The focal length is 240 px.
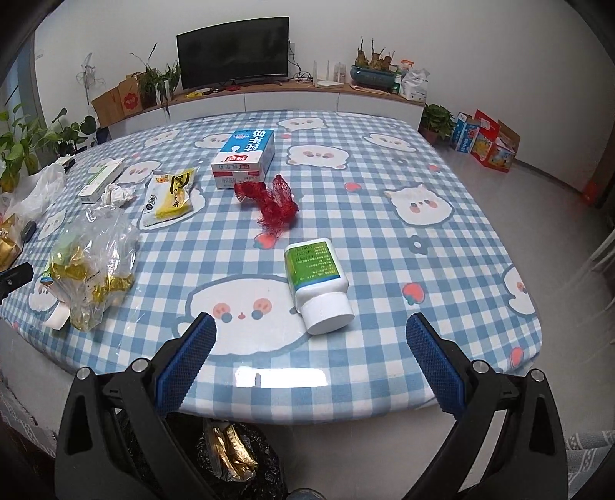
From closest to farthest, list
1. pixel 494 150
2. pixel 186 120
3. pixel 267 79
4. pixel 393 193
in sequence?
pixel 393 193, pixel 186 120, pixel 267 79, pixel 494 150

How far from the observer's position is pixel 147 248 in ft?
0.753

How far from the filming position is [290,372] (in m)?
0.162

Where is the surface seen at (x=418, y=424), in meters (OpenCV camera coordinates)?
(0.288, 0.478, 0.472)

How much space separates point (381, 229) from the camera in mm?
264

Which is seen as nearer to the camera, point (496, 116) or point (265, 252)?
point (265, 252)

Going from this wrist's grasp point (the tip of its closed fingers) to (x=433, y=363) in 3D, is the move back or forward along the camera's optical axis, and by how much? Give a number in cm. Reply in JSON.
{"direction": "back", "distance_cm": 5.1}

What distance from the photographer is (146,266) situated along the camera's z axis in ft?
0.701

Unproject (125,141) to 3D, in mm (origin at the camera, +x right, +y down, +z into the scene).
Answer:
(-529, -305, 455)

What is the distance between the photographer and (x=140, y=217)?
26.3cm

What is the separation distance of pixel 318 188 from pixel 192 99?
1409 mm

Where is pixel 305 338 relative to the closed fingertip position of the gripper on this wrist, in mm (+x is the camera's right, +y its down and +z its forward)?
(-8, 34, 52)

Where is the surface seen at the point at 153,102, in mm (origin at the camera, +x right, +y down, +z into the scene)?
(-1093, -1004, 1098)

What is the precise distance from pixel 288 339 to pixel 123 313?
0.565 ft

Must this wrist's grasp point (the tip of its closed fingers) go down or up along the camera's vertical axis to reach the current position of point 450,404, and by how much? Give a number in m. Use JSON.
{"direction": "down", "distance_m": 0.017}

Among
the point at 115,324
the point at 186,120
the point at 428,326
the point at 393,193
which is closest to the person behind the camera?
the point at 428,326

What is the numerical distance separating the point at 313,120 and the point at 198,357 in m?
0.521

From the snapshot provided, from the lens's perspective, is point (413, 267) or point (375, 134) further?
point (375, 134)

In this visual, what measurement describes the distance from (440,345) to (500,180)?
206.9cm

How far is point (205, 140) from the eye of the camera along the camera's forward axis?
1.331 feet

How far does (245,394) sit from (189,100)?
1605mm

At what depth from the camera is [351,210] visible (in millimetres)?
282

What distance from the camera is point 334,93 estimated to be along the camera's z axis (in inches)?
47.05

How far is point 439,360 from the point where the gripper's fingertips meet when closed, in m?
0.072

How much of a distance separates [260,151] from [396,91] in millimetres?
1460

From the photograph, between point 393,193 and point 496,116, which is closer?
point 393,193

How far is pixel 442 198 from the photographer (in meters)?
0.316
